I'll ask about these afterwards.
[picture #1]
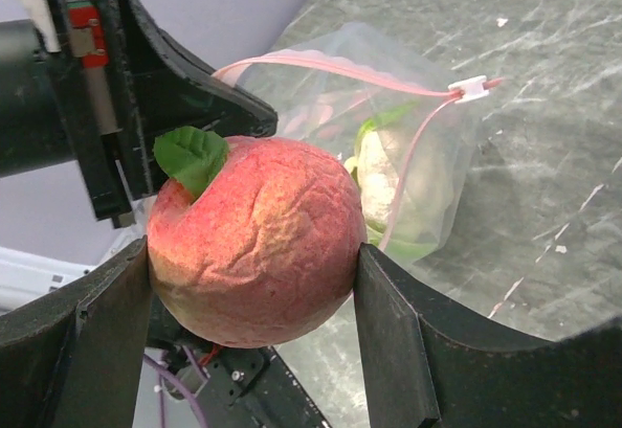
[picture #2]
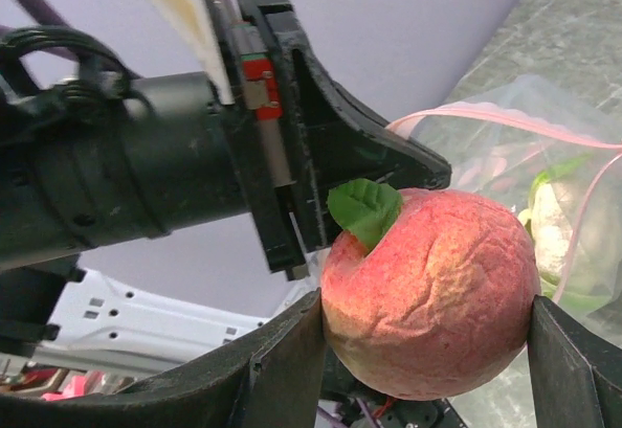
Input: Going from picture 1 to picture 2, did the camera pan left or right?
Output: left
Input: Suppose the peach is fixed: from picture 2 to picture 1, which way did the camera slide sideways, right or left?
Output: right
